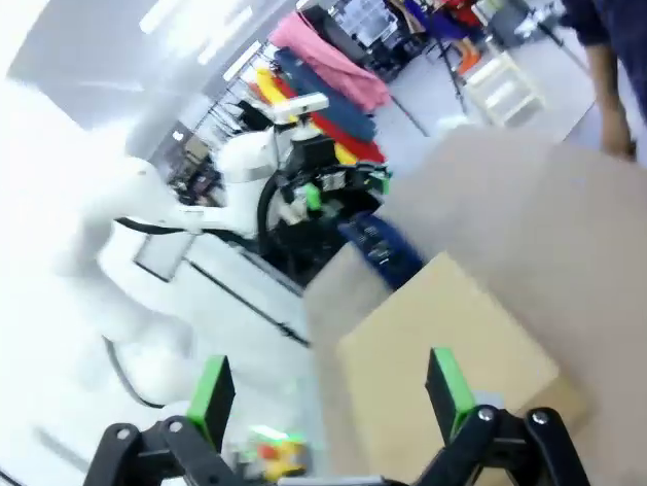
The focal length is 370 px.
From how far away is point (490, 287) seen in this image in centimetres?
45.4

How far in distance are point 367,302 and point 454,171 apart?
12.50 inches

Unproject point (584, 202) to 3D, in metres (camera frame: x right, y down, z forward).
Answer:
(0.333, -0.054, 0.392)

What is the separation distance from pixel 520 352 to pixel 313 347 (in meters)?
0.52

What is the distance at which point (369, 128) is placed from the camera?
5.898 ft

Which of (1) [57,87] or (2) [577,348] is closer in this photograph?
(2) [577,348]

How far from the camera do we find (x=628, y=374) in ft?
0.76

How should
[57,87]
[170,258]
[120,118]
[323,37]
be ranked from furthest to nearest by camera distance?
1. [120,118]
2. [57,87]
3. [323,37]
4. [170,258]

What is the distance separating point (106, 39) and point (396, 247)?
2804 millimetres

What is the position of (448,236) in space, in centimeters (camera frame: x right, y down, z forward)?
(20.9, -1.2, 59.9)

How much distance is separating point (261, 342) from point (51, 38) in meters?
2.14

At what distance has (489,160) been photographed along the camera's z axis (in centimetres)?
63.6

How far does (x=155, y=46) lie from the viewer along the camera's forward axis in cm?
303.1

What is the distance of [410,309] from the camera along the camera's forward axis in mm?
425

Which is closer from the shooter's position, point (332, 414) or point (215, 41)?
point (332, 414)

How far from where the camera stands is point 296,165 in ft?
1.76

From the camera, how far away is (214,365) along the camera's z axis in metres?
0.13

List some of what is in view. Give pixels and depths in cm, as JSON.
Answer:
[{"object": "box", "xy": [436, 316], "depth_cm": 37.9}]
